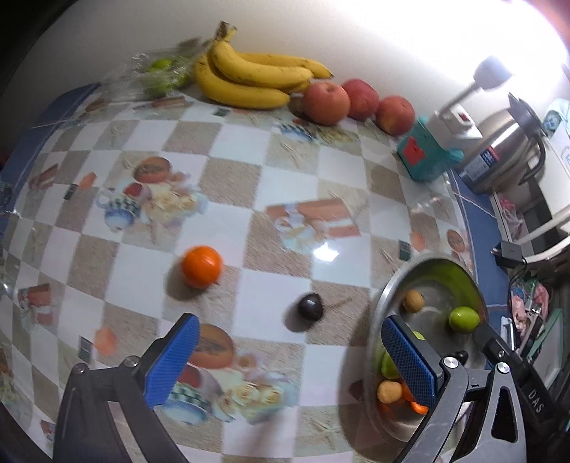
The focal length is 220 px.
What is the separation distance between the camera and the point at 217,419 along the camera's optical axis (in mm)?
144

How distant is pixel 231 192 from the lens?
0.222m

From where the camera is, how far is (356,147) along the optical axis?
0.960 ft

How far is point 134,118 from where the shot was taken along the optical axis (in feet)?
0.750

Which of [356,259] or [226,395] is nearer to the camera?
[226,395]

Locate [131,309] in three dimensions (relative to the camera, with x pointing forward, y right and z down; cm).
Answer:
(16.0, -14.7, 5.5)

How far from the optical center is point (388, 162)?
0.985 ft

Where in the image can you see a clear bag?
(160, 75)

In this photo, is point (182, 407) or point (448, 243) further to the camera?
point (448, 243)

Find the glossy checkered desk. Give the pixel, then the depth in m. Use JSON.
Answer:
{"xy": [271, 171], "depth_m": 0.242}

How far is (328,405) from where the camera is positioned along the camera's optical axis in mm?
170

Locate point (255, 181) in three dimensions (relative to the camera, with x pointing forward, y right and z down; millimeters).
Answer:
(233, -37, -77)

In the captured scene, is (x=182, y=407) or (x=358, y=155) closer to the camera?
(x=182, y=407)

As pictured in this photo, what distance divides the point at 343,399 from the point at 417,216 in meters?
0.255

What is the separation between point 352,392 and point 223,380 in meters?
0.126

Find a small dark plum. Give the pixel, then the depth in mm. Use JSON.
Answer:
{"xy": [310, 306], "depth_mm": 180}

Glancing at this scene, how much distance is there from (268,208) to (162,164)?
0.471 ft

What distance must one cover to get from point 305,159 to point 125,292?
0.254 meters

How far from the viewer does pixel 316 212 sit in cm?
23.6

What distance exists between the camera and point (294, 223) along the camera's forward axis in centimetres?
22.5
